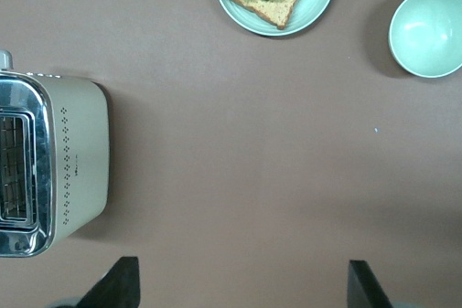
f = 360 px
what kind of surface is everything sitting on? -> a plain beige-grey flat surface
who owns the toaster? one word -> Unknown
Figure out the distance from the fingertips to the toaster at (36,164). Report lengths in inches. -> 16.3 in.
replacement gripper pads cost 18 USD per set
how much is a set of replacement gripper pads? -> 18 USD
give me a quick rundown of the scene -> A cream toaster with a shiny metal top sits at the left on a plain beige-grey surface. A piece of bread on a mint-coloured plate is cut off at the top edge, and a mint bowl is at the upper right. Two dark gripper fingers show at the bottom, and the middle of the surface is mostly clear.
